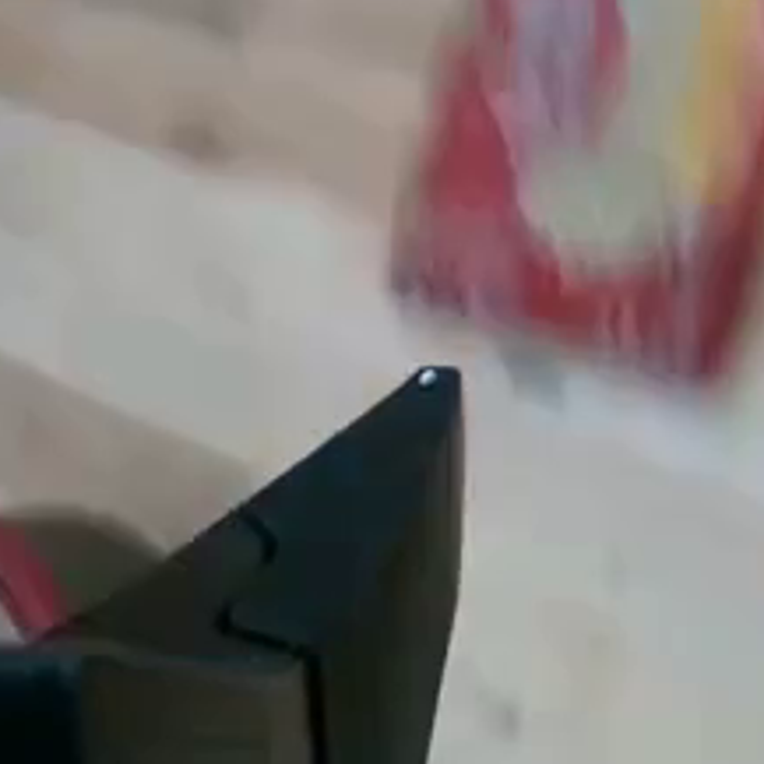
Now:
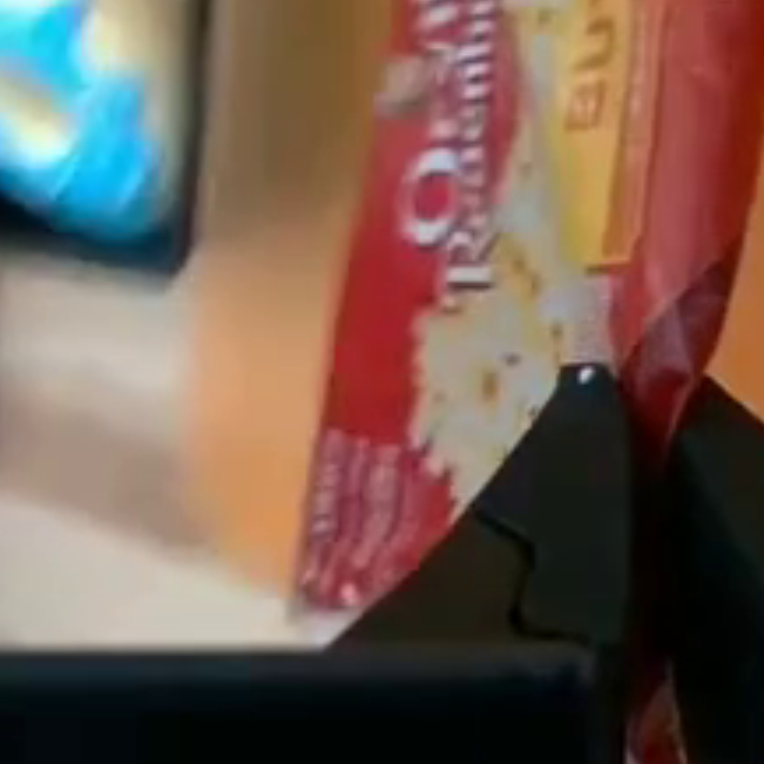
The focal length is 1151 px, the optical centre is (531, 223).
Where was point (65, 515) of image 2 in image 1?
out of view
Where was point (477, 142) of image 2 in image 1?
out of view
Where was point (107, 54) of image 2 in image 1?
out of view
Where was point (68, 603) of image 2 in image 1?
out of view
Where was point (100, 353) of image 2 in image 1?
out of view
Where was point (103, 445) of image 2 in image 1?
out of view
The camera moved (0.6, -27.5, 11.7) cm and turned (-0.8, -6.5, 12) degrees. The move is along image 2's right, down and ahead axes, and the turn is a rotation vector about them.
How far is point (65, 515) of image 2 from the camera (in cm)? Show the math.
Match in image 1: out of view, so can't triangulate
Depth ≈ 34.3 cm
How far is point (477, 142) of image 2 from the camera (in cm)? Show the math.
Match in image 1: out of view, so can't triangulate
Depth ≈ 12.3 cm
